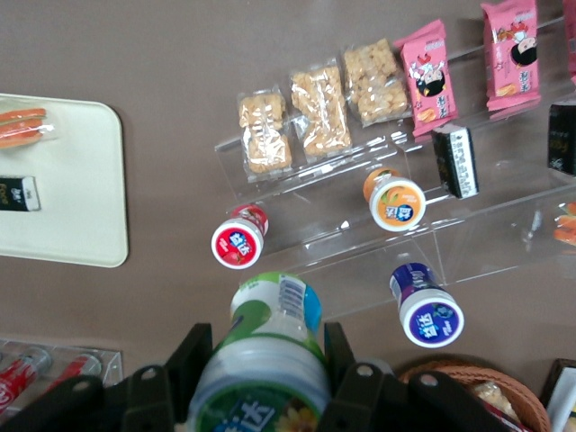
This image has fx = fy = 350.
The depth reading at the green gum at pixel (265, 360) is 12 cm.
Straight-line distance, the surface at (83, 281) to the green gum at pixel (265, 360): 60 cm.
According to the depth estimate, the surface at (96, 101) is 52 cm from the camera.
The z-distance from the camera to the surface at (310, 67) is 48 cm.
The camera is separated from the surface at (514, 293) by 55 cm.
